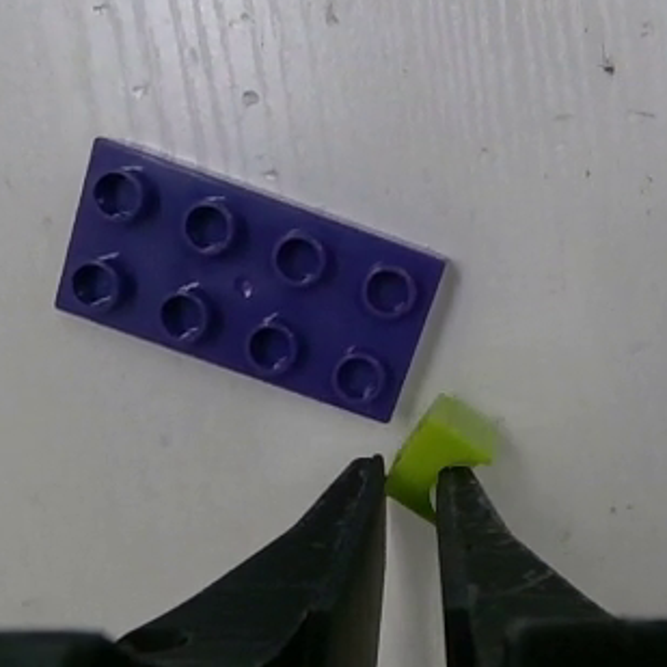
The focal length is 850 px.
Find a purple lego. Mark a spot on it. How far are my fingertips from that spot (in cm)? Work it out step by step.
Where the fingertips would meet: pixel (408, 484), depth: about 14.9 cm
Purple lego: pixel (193, 262), depth: about 14.6 cm
Forward = object depth - fingertip depth = 14.6 - 14.9 = -0.3 cm
Right of the fingertips: about -3.7 cm
Down from the fingertips: about -3.9 cm
Straight-line distance = sqrt(forward^2 + right^2 + down^2) = sqrt((-0.3)^2 + (-3.7)^2 + (-3.9)^2) = 5.4 cm
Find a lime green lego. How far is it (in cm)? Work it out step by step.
Position in the image: (452, 434)
Edge pixels: (408, 509), (476, 411)
Size in the image = sqrt((476 - 408)^2 + (509 - 411)^2) = 119 px
Physical size: about 2.2 cm
Distance = focal length * physical size / size in the image = 850 * 2.2 / 119 = 15.7 cm
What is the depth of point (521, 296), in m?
0.154
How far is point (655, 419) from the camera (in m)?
0.159
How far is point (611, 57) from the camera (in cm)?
14.4
